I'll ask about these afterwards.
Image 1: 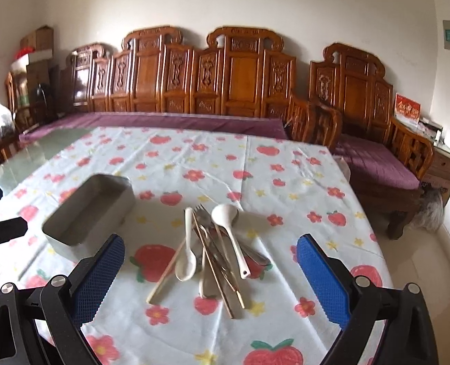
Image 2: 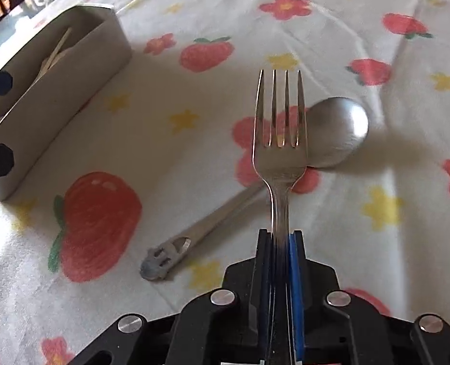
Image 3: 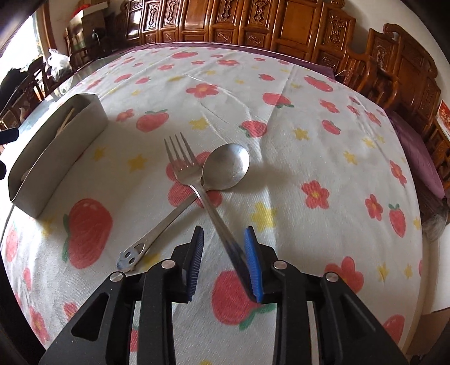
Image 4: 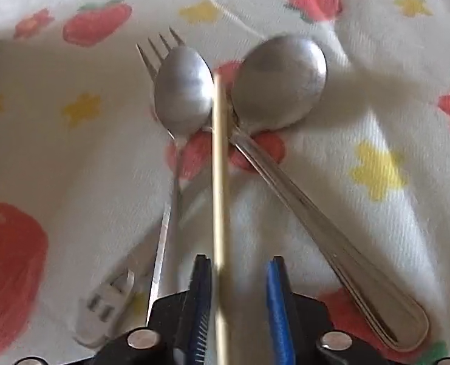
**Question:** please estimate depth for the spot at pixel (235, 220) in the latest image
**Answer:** about 0.145 m

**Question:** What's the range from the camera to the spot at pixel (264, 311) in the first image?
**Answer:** about 0.262 m

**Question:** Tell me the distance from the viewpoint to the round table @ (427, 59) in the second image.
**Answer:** about 0.199 m

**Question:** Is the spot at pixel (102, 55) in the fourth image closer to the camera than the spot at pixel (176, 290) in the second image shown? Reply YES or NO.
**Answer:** NO

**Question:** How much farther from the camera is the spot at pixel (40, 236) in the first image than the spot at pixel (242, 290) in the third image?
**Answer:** 0.196 m

